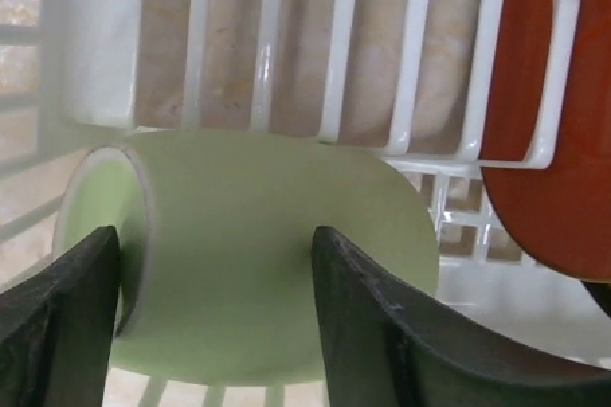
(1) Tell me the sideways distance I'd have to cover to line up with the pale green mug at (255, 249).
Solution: 10 mm to the right.
